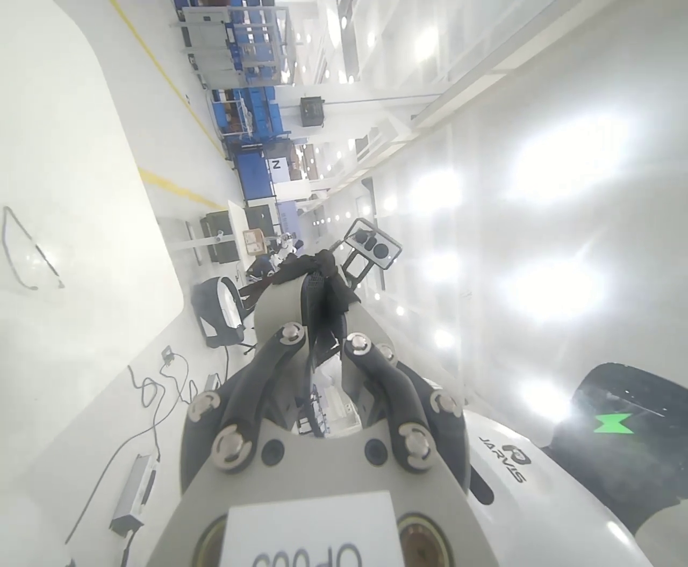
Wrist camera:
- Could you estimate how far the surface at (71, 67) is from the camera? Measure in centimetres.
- roughly 41.4cm
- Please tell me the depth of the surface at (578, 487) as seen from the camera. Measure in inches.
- roughly 13.4in
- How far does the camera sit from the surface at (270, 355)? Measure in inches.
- roughly 3.4in
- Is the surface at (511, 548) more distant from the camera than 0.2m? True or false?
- true
